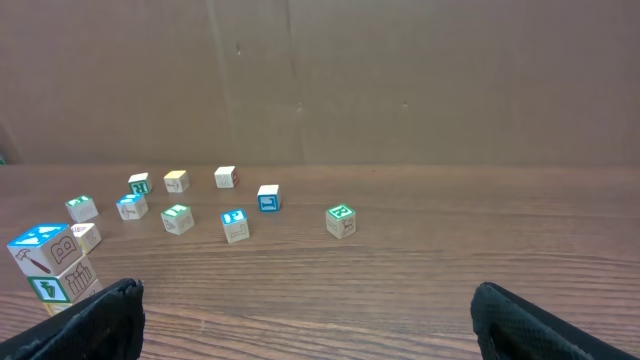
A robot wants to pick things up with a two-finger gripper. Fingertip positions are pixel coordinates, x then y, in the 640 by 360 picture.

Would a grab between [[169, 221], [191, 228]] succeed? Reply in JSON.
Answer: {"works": true}

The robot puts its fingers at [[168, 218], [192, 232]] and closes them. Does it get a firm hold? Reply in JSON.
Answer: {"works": true}

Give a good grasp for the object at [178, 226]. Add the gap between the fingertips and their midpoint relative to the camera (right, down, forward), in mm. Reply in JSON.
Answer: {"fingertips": [[155, 230], [202, 217]], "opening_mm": 66, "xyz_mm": [-200, 66, 471]}

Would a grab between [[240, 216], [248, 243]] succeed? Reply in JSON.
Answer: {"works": true}

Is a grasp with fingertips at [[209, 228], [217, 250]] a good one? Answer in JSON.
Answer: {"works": false, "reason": "misses"}

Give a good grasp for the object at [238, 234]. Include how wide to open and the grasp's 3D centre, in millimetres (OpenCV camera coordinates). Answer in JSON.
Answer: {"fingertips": [[217, 237], [255, 225]], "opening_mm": 53, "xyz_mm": [-110, 72, 443]}

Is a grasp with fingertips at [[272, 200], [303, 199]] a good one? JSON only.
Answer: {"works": false, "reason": "finger_hits_object"}

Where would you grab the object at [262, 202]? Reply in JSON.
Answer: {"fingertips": [[255, 204], [287, 203]]}

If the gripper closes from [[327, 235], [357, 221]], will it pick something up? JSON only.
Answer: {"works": true}

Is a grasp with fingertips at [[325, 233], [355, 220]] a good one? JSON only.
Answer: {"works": true}

